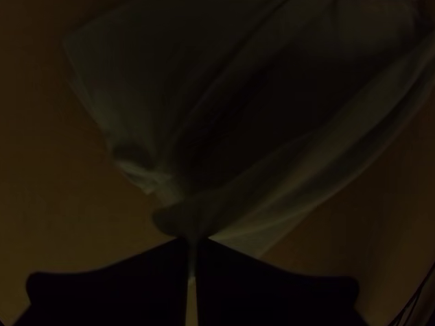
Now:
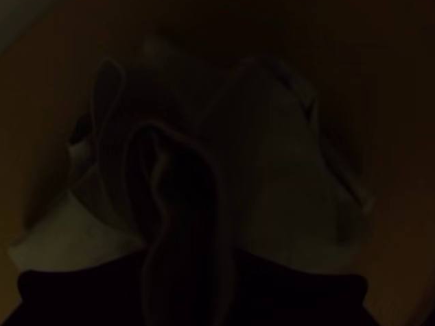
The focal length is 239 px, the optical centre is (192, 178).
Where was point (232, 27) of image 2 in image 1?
out of view
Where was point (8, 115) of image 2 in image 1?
out of view
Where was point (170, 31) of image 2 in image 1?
out of view
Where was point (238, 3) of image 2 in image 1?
out of view
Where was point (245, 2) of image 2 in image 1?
out of view
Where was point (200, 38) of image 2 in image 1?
out of view
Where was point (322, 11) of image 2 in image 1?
out of view
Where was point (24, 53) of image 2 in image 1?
out of view
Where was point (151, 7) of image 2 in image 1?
out of view
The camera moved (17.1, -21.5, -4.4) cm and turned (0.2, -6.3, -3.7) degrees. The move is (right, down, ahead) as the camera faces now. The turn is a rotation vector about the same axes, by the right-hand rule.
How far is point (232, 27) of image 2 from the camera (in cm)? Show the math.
In image 1: out of view, so can't triangulate
Estimated depth ≈ 19.6 cm
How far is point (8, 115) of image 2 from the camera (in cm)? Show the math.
In image 1: out of view, so can't triangulate
Estimated depth ≈ 21.1 cm
